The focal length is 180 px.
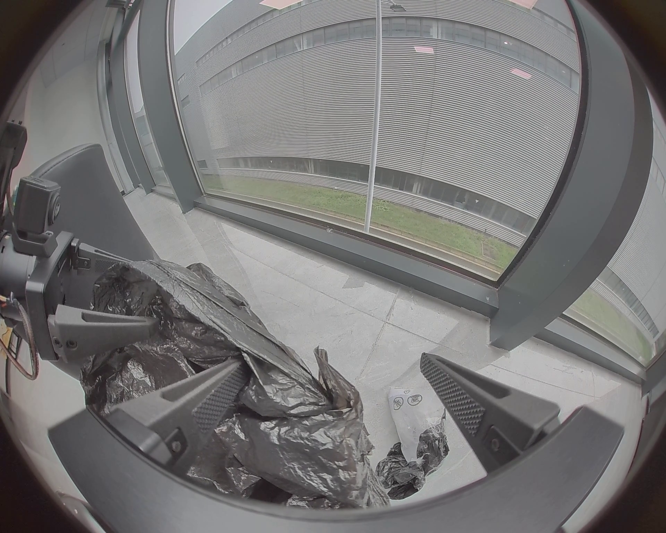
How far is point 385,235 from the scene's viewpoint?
1.602 feet

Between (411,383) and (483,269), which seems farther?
(483,269)

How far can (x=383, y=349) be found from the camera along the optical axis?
33.6cm

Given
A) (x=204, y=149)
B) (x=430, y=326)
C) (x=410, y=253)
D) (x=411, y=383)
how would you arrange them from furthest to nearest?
(x=204, y=149), (x=410, y=253), (x=430, y=326), (x=411, y=383)

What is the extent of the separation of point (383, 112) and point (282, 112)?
0.29 m

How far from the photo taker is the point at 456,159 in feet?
0.94

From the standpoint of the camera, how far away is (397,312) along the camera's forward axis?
394 mm

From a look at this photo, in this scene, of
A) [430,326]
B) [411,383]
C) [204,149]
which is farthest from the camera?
[204,149]

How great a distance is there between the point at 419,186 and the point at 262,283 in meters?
0.46

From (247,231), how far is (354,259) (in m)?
0.43

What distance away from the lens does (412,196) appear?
388 millimetres

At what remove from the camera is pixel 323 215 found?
22.01 inches

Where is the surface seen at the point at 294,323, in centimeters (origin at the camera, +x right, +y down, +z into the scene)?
(-8.2, 12.4, 38.4)

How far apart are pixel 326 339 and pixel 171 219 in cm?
108.4

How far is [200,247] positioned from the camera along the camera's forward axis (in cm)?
58.8

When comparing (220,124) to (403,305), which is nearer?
(403,305)

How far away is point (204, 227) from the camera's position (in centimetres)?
68.6

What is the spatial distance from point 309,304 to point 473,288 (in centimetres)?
40.6

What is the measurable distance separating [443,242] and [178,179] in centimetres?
118.3

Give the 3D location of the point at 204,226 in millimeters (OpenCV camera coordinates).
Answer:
(-570, -187, 698)

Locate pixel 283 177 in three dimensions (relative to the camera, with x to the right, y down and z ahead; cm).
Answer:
(-16.1, -30.1, 55.1)

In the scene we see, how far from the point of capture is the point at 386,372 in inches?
11.99
